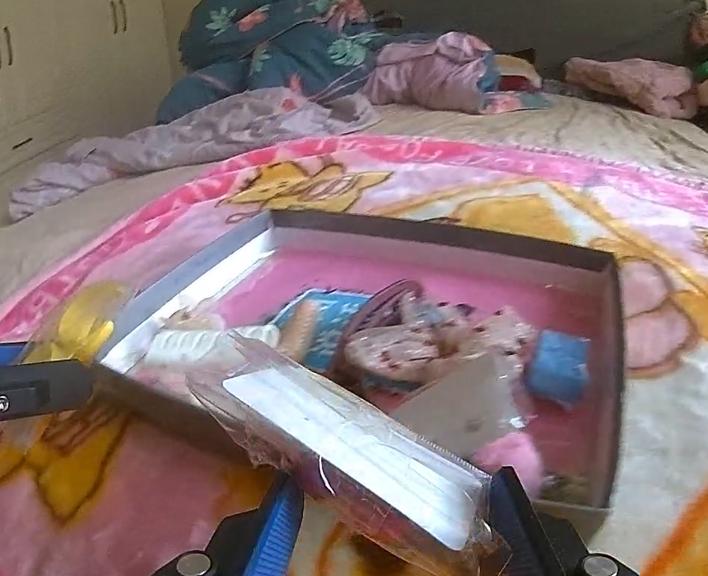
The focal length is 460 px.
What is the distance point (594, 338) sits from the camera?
27.2 cm

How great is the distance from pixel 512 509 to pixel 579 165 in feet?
2.149

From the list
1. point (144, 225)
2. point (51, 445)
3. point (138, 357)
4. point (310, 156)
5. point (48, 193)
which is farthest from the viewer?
point (48, 193)

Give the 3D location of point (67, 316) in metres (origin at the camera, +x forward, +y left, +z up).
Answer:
(0.168, 0.122, -0.007)

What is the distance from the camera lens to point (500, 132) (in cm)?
92.0

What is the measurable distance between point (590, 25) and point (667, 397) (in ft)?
6.205

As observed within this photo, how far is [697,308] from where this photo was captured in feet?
0.951

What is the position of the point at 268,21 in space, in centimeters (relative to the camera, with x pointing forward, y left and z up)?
(124.6, 27.9, 83.9)

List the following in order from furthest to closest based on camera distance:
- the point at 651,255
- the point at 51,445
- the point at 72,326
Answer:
the point at 651,255 > the point at 51,445 > the point at 72,326

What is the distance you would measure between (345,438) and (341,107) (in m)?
1.077

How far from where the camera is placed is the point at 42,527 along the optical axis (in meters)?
0.188

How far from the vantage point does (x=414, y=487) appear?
9.8cm

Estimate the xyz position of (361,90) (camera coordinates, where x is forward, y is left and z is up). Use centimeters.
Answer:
(127.5, -1.2, 58.8)

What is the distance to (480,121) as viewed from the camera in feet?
3.369

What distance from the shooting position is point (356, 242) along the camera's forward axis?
15.50 inches

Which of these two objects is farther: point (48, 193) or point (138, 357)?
point (48, 193)

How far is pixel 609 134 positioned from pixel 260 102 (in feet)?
2.663

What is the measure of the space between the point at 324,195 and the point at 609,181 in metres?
0.381

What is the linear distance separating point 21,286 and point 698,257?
81.1cm

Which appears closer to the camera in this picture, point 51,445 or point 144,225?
point 51,445

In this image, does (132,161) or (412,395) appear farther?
(132,161)

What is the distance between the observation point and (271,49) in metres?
1.224

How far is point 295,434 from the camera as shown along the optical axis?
4.16 inches
